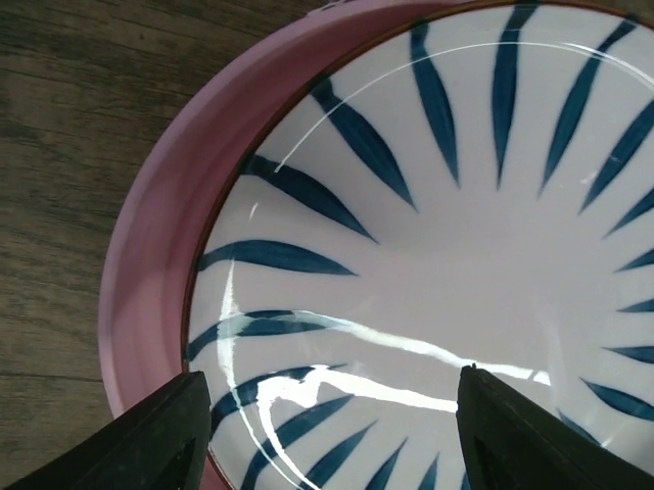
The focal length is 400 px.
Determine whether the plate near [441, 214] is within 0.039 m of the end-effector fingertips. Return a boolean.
False

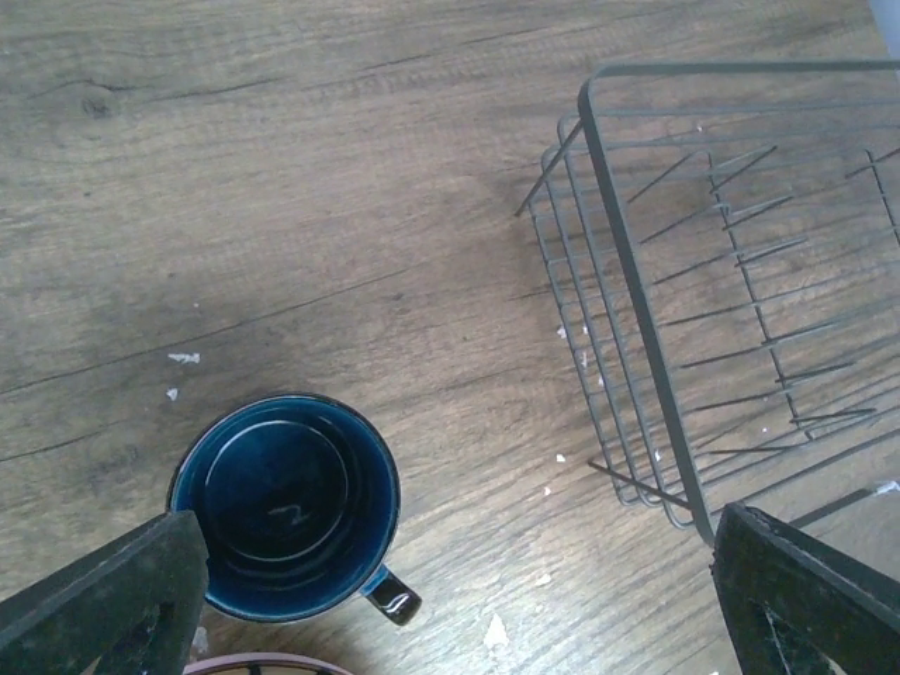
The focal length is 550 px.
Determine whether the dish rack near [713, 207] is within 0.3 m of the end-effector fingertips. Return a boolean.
False

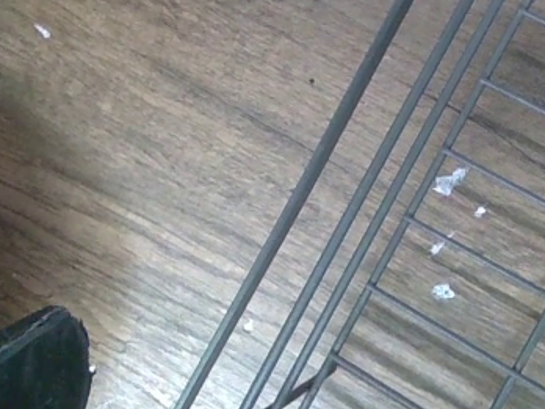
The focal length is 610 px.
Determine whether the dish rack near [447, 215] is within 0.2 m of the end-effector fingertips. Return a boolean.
True

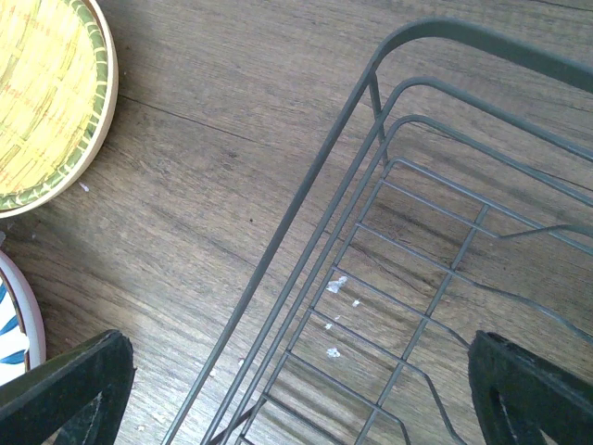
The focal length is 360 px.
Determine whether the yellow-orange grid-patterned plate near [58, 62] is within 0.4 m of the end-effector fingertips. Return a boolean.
True

